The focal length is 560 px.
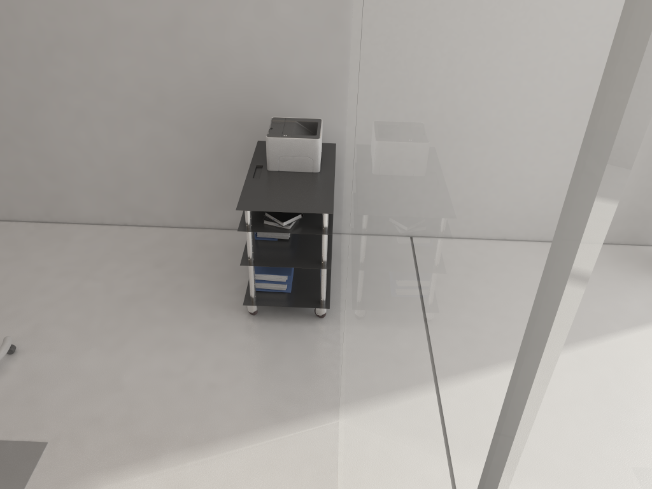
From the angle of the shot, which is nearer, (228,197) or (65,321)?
(65,321)

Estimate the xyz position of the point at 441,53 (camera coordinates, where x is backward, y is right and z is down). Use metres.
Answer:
(-0.40, 0.08, -0.14)

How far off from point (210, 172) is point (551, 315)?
433 centimetres

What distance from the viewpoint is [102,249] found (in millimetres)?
4385

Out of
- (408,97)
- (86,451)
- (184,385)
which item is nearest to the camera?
(408,97)

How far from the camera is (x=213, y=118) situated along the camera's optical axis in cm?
413

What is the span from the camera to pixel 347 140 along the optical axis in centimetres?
371

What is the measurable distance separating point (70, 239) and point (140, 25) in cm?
178

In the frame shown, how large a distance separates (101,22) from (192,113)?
0.82 meters

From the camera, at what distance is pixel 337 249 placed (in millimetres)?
4464

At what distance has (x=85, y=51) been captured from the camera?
3.88 m

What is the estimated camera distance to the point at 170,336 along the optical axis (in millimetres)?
3614

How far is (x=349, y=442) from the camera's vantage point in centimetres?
166

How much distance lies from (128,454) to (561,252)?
10.2 ft

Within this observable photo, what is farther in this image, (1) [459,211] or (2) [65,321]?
(2) [65,321]

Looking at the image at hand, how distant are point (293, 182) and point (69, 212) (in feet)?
7.13

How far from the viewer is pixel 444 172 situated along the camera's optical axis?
373mm

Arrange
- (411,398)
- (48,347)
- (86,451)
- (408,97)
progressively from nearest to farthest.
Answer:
(411,398)
(408,97)
(86,451)
(48,347)

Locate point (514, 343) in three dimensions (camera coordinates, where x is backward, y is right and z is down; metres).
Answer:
(-0.22, 0.07, 0.04)

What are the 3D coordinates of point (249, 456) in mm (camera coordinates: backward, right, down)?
(-2906, -395, 1090)

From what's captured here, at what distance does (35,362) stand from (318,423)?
176 cm

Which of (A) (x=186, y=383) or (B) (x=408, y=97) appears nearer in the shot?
(B) (x=408, y=97)

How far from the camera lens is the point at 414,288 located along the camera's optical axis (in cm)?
49
